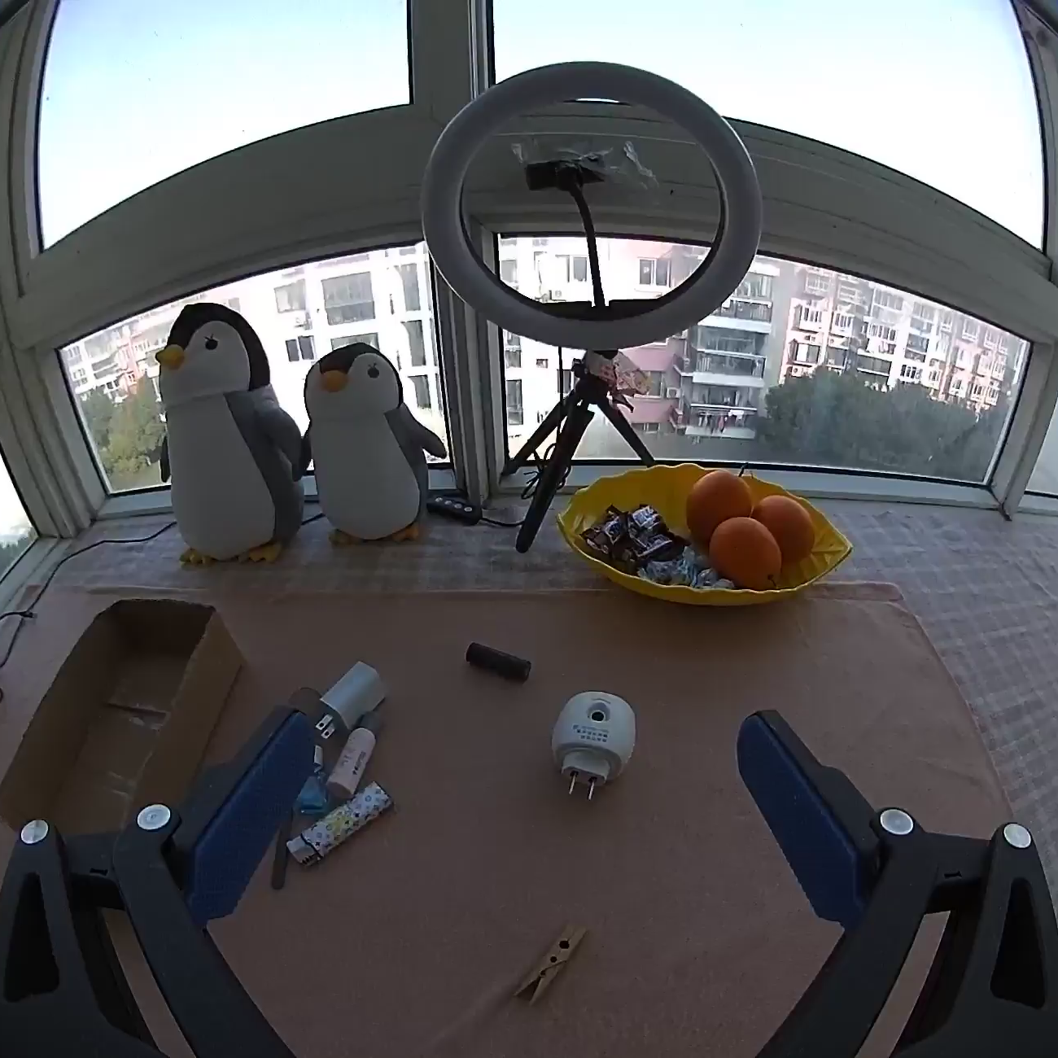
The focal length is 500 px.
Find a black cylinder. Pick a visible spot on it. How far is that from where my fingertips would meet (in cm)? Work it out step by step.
Where the fingertips would meet: pixel (528, 701), depth ≈ 12.9 cm
Black cylinder: pixel (497, 660), depth ≈ 39.5 cm
Ahead = object depth − fingertip depth = 39.5 − 12.9 = 26.6 cm
Right of the fingertips ≈ -2.2 cm
Down from the fingertips ≈ 4.1 cm
Distance = √(ahead² + right² + down²) = √(26.6² + (-2.2)² + 4.1²) = 27.0 cm
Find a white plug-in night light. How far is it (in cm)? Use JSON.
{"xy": [591, 736], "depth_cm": 29.4}
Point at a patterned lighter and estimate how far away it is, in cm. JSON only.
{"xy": [340, 823], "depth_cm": 28.6}
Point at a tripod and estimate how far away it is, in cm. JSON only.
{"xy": [588, 204], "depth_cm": 36.7}
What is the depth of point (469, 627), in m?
0.442
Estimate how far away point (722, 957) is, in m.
0.212
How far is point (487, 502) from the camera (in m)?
0.600
